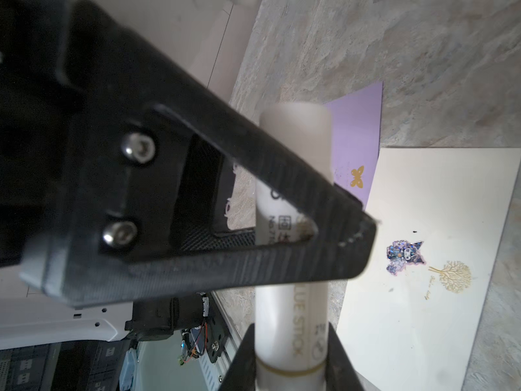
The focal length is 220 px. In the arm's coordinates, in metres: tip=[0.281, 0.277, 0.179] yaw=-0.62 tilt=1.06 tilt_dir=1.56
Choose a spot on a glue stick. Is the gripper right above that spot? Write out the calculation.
Glue stick: pixel (292, 314)
Spot straight below the gripper: (407, 311)
Error right in the picture ~ 0.026 m (measured in the arm's xy plane; from this camera angle, the point appears left of the landing spot)
Error up in the picture ~ 0.011 m
Picture right, in the arm's axes = (cos(yaw), sin(yaw)) = (cos(-0.62), sin(-0.62)) = (0.814, -0.581)
Picture up, in the arm's axes = (-sin(yaw), cos(yaw)) = (0.581, 0.814)
Move = error right * picture right + error up * picture up = 0.026 * (0.814, -0.581) + 0.011 * (0.581, 0.814) = (0.028, -0.006) m
Goal = tip + move = (0.281, 0.277) + (0.028, -0.006) = (0.309, 0.271) m
Length of the move = sqrt(0.028**2 + (-0.006)**2) = 0.029 m
Lined up (within 0.02 m)? 0.029 >= 0.02, so no
